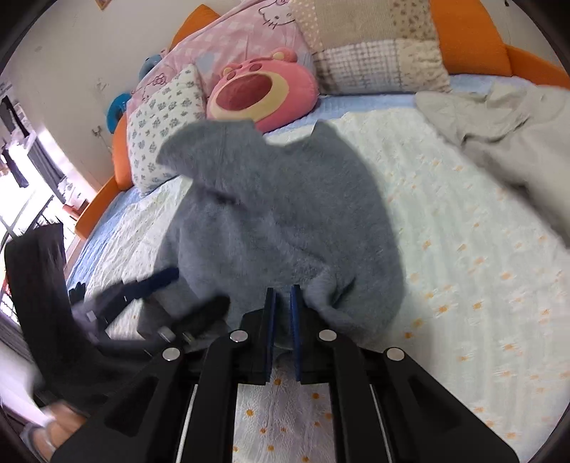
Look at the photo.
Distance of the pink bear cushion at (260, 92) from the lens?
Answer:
Somewhere near 0.462 meters.
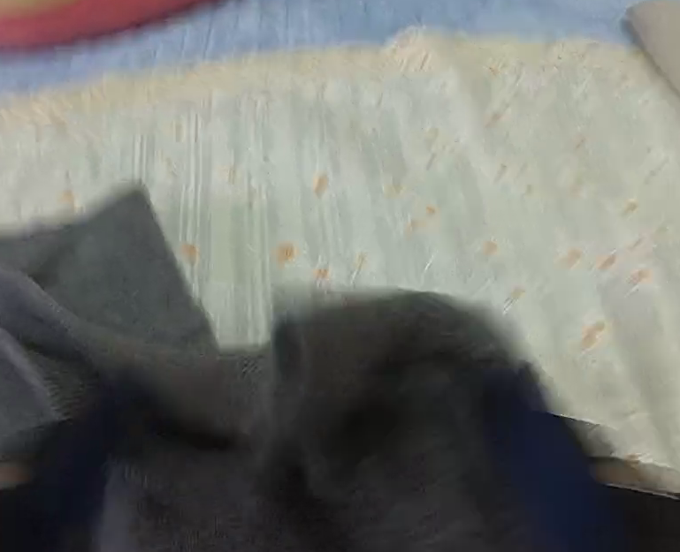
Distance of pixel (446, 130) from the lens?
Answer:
Somewhere near 0.247 meters.
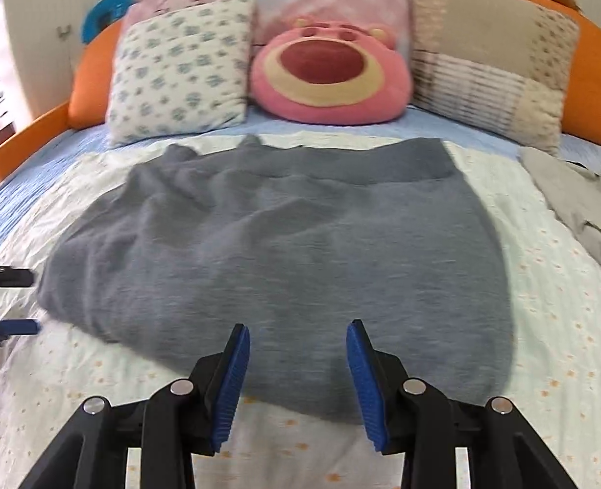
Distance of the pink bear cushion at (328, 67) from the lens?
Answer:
Somewhere near 0.503 meters.
